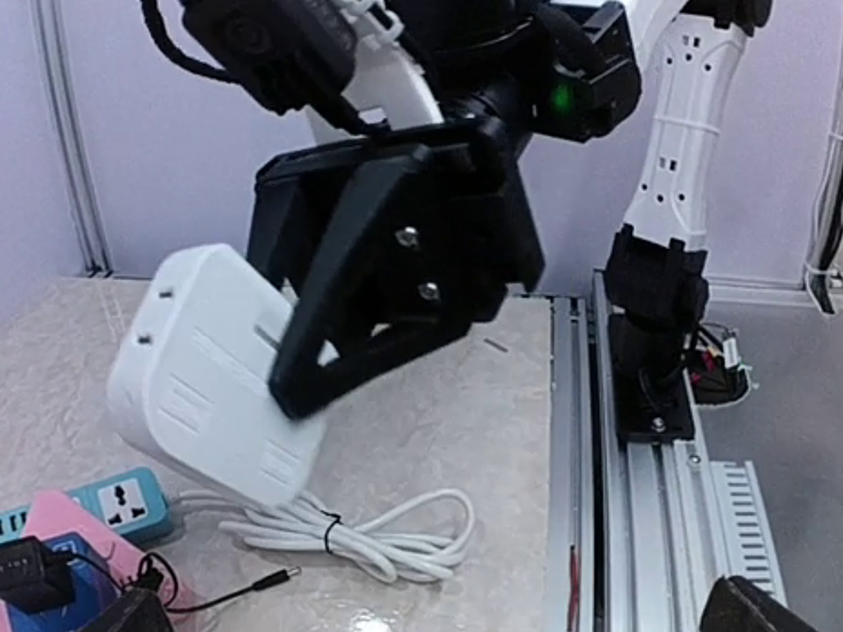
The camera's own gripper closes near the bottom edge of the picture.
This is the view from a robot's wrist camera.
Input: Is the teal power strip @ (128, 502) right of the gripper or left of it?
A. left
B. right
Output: A. left
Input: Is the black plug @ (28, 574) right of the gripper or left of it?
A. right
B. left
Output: B. left
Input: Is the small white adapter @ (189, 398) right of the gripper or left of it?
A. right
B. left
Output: B. left
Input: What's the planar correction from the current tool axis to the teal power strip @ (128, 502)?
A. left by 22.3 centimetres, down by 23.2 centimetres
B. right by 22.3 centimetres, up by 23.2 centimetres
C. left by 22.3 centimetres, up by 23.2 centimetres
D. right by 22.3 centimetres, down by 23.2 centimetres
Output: A. left by 22.3 centimetres, down by 23.2 centimetres
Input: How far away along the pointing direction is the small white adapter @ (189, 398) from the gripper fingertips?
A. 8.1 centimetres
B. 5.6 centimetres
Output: B. 5.6 centimetres
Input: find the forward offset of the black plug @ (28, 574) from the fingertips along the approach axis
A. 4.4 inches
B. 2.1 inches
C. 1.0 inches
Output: A. 4.4 inches
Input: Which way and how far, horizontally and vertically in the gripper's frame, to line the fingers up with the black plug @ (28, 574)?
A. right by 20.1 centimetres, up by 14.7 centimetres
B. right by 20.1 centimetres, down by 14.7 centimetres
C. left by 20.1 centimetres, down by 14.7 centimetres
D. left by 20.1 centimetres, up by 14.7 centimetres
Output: C. left by 20.1 centimetres, down by 14.7 centimetres
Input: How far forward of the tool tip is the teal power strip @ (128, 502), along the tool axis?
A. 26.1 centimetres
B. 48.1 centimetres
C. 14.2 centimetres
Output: A. 26.1 centimetres
